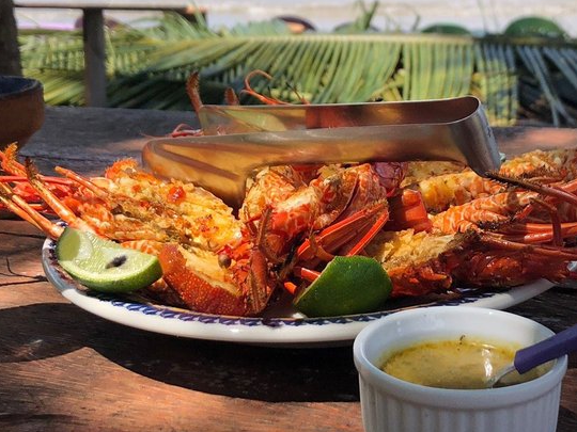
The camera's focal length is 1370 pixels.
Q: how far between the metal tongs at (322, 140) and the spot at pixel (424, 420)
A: 19.7 cm.
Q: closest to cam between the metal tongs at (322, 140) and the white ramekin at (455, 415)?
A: The white ramekin.
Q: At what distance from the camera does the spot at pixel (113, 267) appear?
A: 63.3 cm.
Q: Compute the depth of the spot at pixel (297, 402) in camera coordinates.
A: 59.1 cm.
